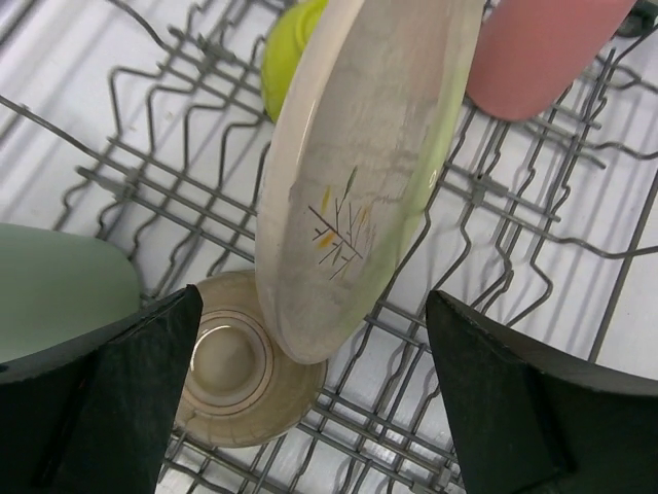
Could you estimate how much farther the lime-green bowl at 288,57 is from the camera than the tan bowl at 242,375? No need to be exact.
5cm
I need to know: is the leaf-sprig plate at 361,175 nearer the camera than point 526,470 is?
nope
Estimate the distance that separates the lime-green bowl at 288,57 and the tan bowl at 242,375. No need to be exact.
20cm
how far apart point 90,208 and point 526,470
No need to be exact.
31cm
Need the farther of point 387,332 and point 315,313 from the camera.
point 387,332
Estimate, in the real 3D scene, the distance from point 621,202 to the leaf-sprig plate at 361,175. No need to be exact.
27cm
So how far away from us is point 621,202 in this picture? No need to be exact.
32cm
